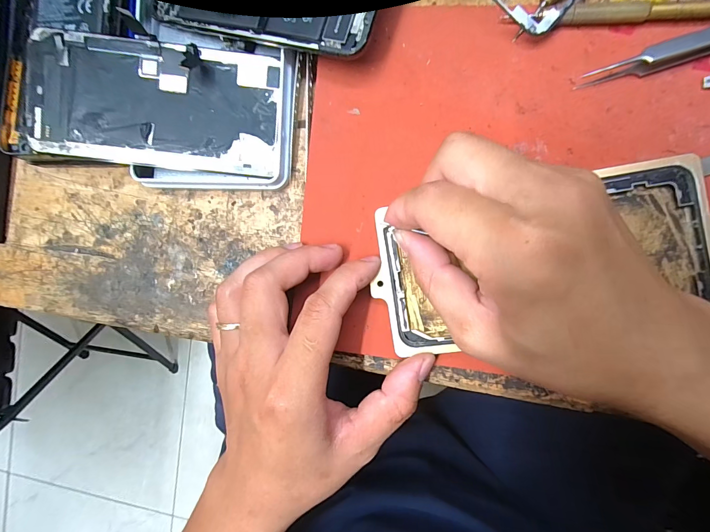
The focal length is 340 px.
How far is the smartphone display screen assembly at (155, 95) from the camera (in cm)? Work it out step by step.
Endpoints: (24, 88), (282, 118)
True size ≈ 15.5 cm
Size in pixels = √((282 - 24)² + (118 - 88)²) = 260 px
Distance = focal length · true size / size in pixels = 340 · 15.5 / 260 = 20.3 cm
